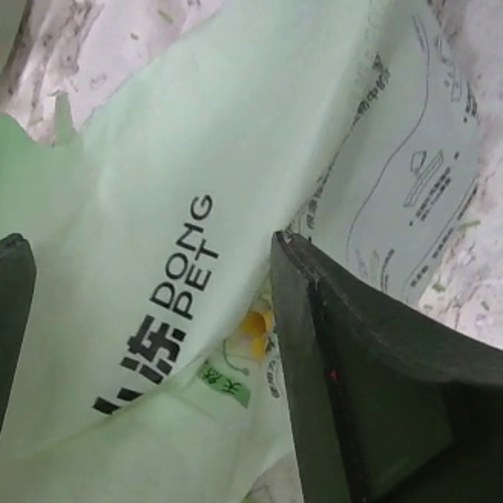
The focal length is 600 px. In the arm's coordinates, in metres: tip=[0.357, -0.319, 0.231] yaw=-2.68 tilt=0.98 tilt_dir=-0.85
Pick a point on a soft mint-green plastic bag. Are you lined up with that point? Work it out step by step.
Soft mint-green plastic bag: pixel (315, 111)
Spot straight below the gripper: (174, 242)
Offset right in the picture ≈ 0.037 m
Offset up in the picture ≈ 0.035 m
Picture right, in the arm's axes = (cos(yaw), sin(yaw)) = (cos(-2.68), sin(-2.68)) = (-0.895, -0.445)
Picture up, in the arm's axes = (-sin(yaw), cos(yaw)) = (0.445, -0.895)
Move = offset right * picture right + offset up * picture up = 0.037 * (-0.895, -0.445) + 0.035 * (0.445, -0.895) = (-0.018, -0.048) m
Goal = tip + move = (0.357, -0.319) + (-0.018, -0.048) = (0.339, -0.367) m
Length of the move = sqrt((-0.018)^2 + (-0.048)^2) = 0.051 m
Lined up (within 0.02 m)? 0.051 >= 0.02, so no
